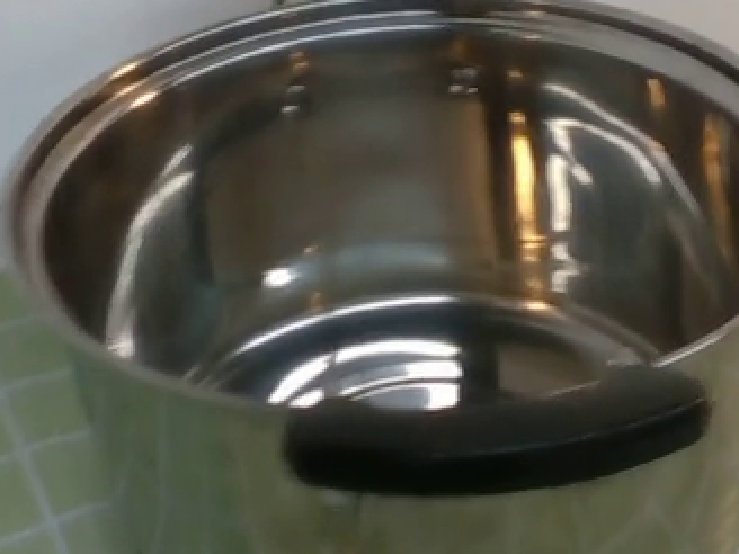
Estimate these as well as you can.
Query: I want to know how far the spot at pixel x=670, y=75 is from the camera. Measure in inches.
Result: That's 18.9 in.
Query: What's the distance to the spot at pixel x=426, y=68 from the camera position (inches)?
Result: I'd say 21.4 in.
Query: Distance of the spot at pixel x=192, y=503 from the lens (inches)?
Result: The depth is 14.7 in.
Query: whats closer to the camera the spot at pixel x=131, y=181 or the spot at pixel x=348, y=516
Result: It's the spot at pixel x=348, y=516.
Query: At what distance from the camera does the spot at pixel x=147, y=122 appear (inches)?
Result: That's 19.8 in.
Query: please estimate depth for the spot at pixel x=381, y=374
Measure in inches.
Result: It's roughly 22.1 in from the lens.
